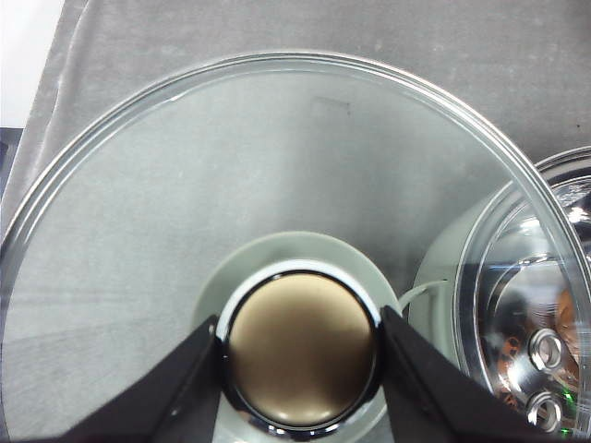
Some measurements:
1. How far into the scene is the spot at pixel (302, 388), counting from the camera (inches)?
4.2 inches
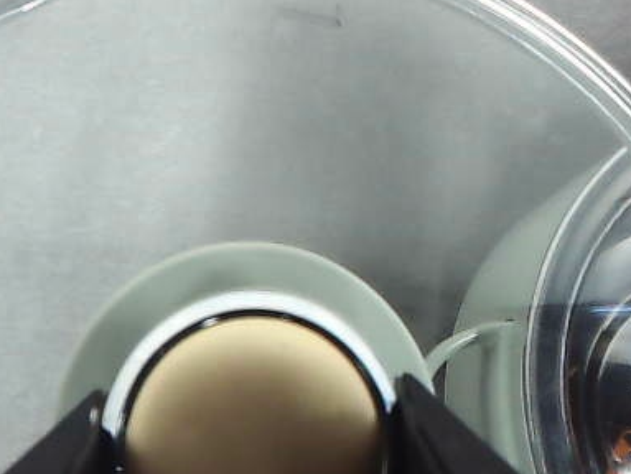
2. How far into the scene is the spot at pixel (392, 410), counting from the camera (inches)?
4.5 inches
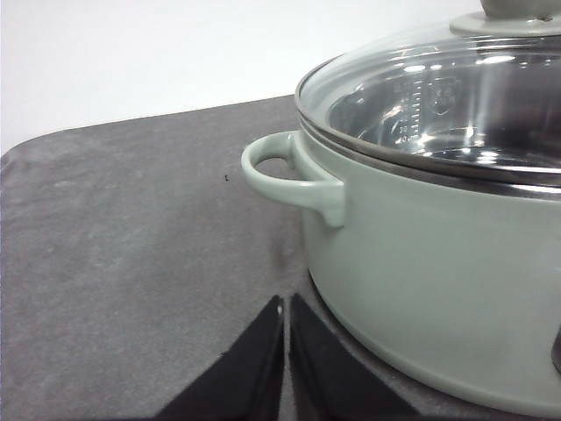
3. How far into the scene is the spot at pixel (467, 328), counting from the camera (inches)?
6.5 inches
